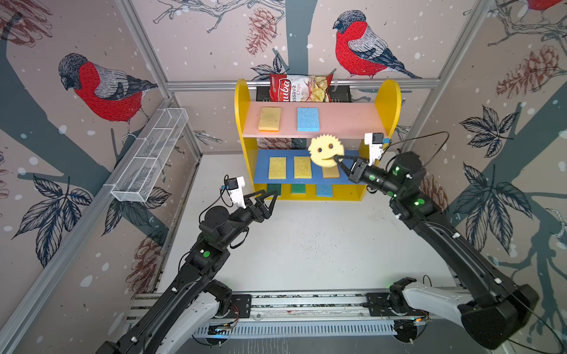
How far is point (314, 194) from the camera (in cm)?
103.4
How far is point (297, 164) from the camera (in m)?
0.97
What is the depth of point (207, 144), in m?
1.23
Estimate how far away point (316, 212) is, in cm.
98.5
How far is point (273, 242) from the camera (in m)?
0.90
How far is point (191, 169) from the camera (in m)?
1.22
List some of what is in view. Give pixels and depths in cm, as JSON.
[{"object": "yellow sponge", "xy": [302, 166], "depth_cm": 95.8}]
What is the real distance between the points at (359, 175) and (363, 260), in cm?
45.9
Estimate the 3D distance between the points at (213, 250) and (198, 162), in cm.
83.3
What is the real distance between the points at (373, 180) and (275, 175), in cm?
45.5
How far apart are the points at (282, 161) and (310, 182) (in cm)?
16.5
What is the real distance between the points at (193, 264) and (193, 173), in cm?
79.5
